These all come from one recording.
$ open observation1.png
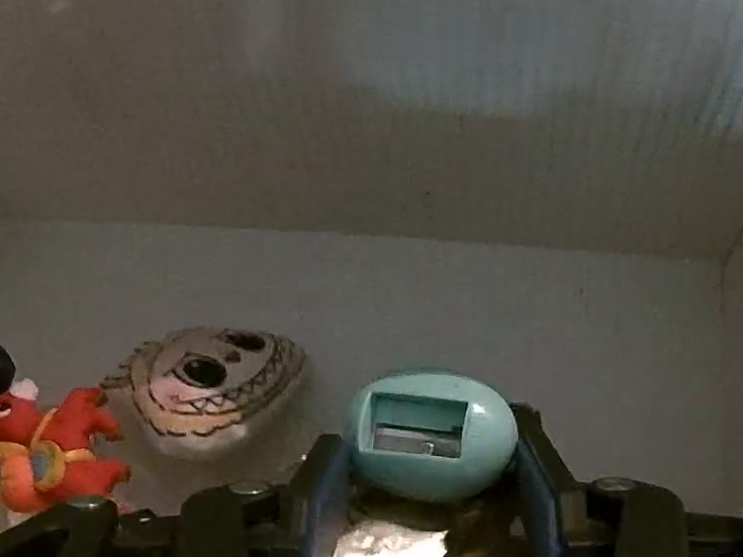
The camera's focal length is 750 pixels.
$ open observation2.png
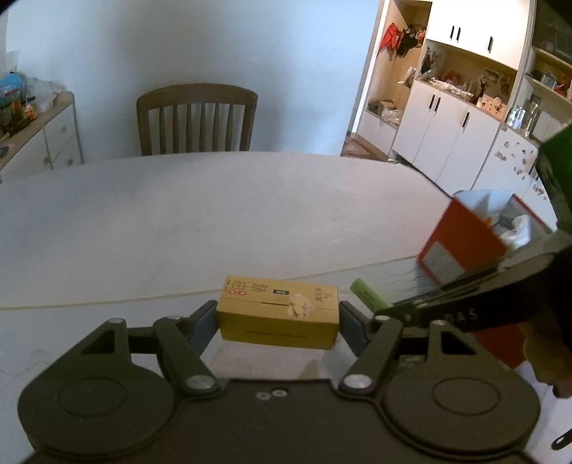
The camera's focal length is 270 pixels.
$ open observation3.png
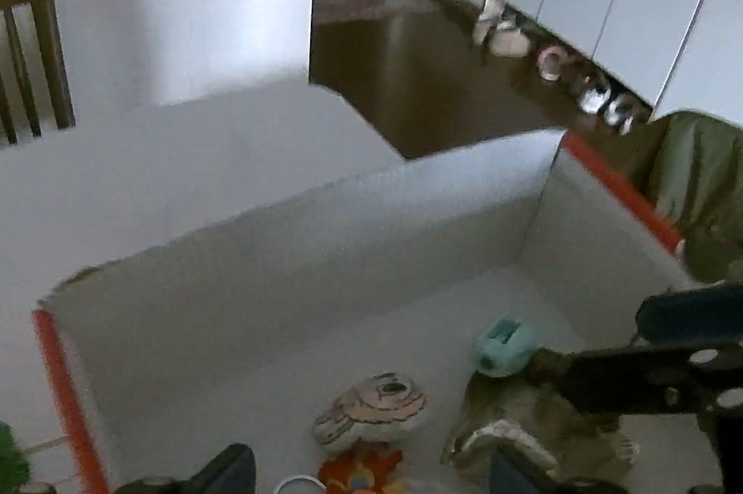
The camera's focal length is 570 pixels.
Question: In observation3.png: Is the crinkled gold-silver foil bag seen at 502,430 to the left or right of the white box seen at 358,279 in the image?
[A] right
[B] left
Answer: A

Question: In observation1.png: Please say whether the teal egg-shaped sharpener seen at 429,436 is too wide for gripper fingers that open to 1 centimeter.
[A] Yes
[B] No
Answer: A

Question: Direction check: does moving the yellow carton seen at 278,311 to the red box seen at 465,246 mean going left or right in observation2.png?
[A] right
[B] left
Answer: A

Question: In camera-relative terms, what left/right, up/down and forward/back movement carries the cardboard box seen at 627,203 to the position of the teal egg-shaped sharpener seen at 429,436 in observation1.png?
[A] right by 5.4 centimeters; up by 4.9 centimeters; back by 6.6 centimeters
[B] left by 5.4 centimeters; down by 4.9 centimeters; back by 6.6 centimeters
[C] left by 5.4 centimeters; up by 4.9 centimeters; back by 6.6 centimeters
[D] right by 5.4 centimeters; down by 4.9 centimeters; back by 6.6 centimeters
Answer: B

